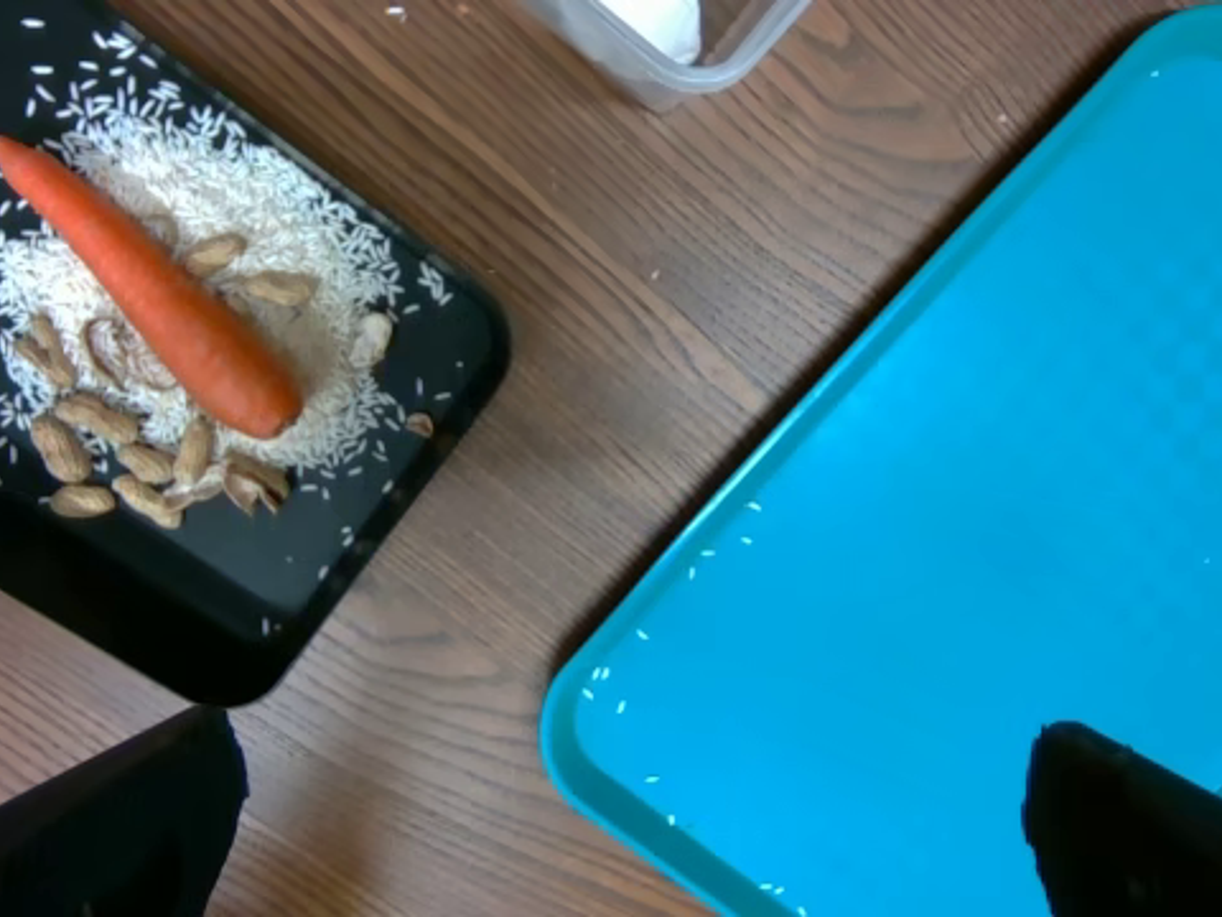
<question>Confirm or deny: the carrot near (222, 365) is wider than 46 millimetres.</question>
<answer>no</answer>
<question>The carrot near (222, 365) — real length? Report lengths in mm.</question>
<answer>130 millimetres</answer>
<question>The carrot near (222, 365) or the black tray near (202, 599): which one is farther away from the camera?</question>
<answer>the black tray</answer>
